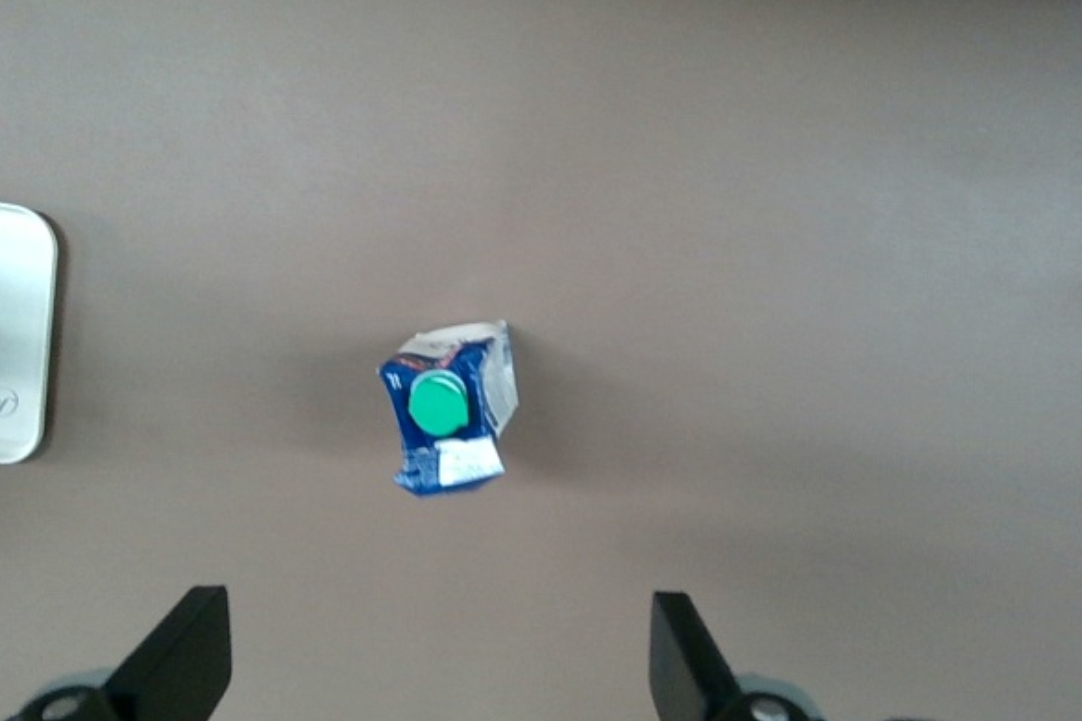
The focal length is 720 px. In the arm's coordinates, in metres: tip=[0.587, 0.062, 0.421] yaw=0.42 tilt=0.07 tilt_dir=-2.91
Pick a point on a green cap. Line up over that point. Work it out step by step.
Green cap: at (439, 402)
Going straight down, the gripper lands at: (512, 373)
Offset right in the image ≈ -0.035 m
Offset up in the image ≈ 0.006 m (measured parallel to the ground, though from here the point appears below the landing spot)
Image right, in the arm's axes = (cos(yaw), sin(yaw)) = (cos(0.42), sin(0.42)) = (0.913, 0.408)
Image up, in the arm's axes = (-sin(yaw), cos(yaw)) = (-0.408, 0.913)
Move = offset right × image right + offset up × image up = -0.035 × (0.913, 0.408) + 0.006 × (-0.408, 0.913) = (-0.034, -0.009) m
Target = tip + move = (0.587, 0.062) + (-0.034, -0.009) = (0.553, 0.053) m
Length of the move = √((-0.034)² + (-0.009)²) = 0.035 m
Already lined up (within 0.02 m)? 0.035 ≥ 0.02, so no
